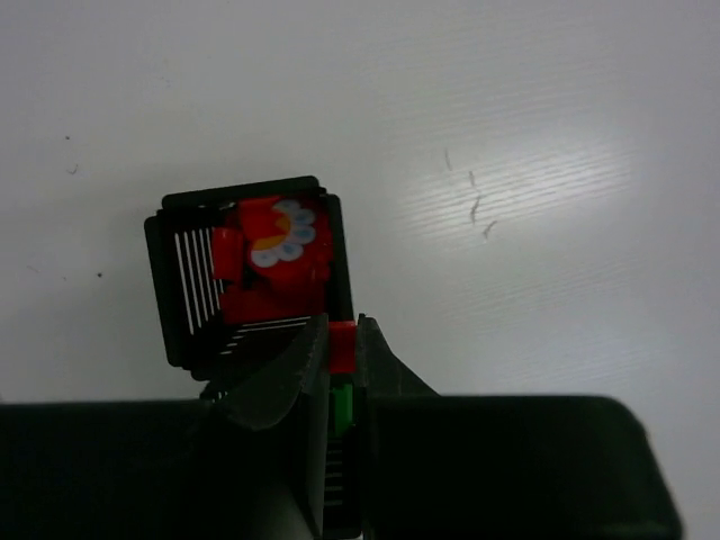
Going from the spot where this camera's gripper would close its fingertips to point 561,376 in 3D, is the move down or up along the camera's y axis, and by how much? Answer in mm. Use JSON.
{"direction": "down", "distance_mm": 59}

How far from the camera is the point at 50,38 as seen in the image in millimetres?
270

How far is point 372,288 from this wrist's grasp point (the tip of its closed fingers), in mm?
157

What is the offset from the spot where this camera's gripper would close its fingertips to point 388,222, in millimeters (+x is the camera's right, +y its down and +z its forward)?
(23, -51, 150)

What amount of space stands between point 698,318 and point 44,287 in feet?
1.519

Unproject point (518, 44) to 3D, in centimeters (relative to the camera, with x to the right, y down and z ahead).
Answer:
(10.1, -14.9, 28.8)

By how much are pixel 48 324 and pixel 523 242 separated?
1.081 feet

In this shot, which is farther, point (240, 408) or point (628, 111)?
point (628, 111)

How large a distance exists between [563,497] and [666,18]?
371 millimetres

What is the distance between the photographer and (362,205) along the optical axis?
0.297 meters

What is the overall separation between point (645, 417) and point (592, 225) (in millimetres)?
155

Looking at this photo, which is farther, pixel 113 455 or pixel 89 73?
pixel 89 73

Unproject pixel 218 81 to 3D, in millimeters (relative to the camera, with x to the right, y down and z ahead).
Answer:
(-93, -121, 280)

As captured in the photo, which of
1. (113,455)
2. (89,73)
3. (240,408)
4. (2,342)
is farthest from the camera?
(2,342)

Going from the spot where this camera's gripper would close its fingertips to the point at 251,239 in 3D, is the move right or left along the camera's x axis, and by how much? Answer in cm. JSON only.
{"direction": "left", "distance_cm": 5.7}

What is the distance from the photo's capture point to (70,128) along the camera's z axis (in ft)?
0.913

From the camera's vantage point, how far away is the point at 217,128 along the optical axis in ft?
0.932

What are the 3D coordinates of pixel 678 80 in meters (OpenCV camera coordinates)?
(0.215, -0.130, 0.298)

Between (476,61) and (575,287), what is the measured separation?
0.560 feet

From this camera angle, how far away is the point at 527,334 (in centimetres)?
31.7

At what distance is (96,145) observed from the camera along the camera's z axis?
28.1cm

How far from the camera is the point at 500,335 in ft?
1.037

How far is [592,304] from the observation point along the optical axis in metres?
0.317

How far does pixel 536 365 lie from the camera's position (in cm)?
32.1

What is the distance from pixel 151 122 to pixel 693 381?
1.408 feet

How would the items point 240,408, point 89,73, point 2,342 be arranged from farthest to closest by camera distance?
point 2,342 > point 89,73 > point 240,408

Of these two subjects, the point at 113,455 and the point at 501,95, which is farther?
the point at 501,95
